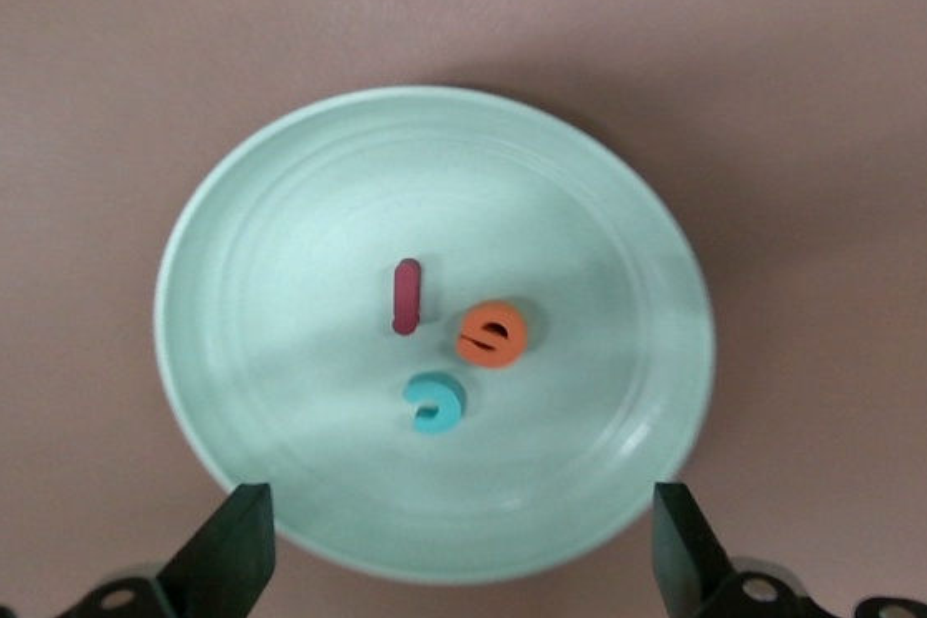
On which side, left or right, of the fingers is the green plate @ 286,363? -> left
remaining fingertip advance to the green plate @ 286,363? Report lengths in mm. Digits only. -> 81
